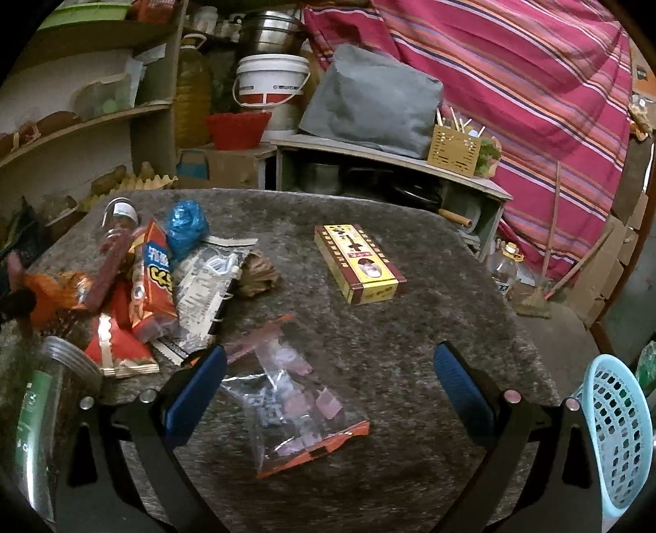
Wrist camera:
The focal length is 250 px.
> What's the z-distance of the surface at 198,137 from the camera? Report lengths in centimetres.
79 centimetres.
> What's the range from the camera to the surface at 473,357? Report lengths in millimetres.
186 millimetres.
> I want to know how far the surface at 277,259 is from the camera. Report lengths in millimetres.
280 millimetres.
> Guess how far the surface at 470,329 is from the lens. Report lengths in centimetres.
21 centimetres.
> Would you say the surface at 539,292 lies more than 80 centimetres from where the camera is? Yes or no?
Yes.
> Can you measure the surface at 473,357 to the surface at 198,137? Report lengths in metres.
1.05 metres.
